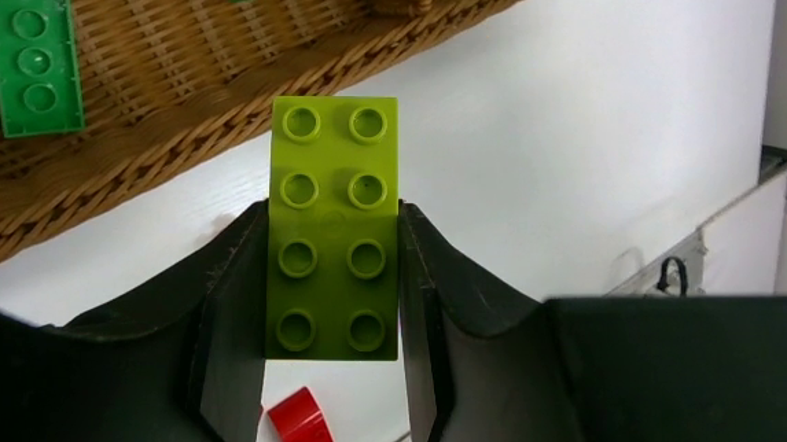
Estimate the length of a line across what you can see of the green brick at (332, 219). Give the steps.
True size ≈ 6.3 cm
Edges: (332, 98), (332, 358)
Size in pixels = 358 − 98 = 260 px
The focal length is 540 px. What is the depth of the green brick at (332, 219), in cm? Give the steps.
Depth = focal length × true size ÷ size in pixels = 540 × 6.3 ÷ 260 = 13.1 cm
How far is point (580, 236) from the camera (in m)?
0.509
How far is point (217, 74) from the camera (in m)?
0.289
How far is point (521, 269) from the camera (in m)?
0.474
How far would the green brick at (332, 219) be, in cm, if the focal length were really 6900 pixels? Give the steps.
Depth = focal length × true size ÷ size in pixels = 6900 × 6.3 ÷ 260 = 167.2 cm
